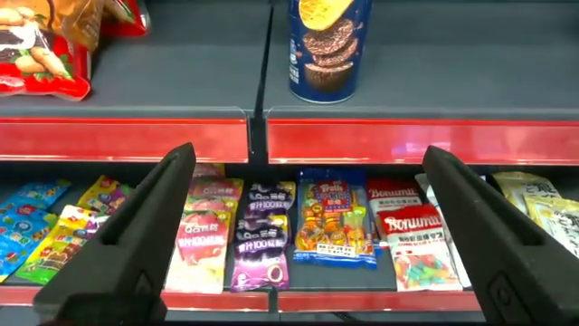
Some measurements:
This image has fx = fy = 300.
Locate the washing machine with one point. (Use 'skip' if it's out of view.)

skip

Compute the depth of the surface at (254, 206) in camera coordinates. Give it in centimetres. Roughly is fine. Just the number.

67

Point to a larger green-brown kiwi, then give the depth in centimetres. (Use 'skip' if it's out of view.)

skip

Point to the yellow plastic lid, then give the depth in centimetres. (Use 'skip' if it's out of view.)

skip

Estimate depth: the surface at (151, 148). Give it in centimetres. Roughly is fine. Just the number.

27

